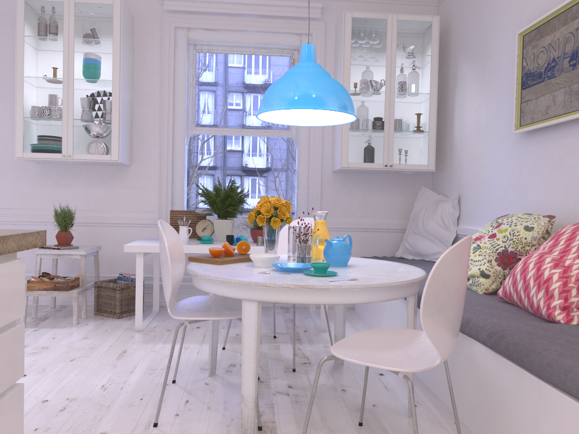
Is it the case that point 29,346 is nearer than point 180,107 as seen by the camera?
Yes

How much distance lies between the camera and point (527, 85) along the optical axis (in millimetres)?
2968

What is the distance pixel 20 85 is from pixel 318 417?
3464mm

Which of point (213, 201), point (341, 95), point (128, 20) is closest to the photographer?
point (341, 95)

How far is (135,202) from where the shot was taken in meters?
4.46

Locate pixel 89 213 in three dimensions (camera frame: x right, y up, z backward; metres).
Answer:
(-1.76, 0.03, -4.42)

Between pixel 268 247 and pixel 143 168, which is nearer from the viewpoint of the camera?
pixel 268 247

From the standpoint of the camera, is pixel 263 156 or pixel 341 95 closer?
pixel 341 95

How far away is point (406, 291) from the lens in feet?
6.87

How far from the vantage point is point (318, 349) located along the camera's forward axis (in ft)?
10.6

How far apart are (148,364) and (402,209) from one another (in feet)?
8.98

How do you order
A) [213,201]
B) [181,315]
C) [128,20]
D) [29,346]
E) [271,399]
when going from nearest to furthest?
[181,315]
[271,399]
[29,346]
[213,201]
[128,20]

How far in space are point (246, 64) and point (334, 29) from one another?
86cm

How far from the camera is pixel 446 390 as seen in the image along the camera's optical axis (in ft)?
7.72

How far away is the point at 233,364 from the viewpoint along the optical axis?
288cm

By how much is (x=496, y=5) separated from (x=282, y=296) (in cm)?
280

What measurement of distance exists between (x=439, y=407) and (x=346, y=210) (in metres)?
2.47

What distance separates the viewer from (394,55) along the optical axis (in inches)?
165

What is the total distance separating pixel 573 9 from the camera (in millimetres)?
2558

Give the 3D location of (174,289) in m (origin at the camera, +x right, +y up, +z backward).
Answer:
(-0.55, -0.34, -2.39)

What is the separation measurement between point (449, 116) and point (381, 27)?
95 cm

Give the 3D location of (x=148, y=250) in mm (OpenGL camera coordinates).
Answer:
(-976, -234, -3481)

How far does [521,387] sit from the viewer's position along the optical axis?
5.63 feet
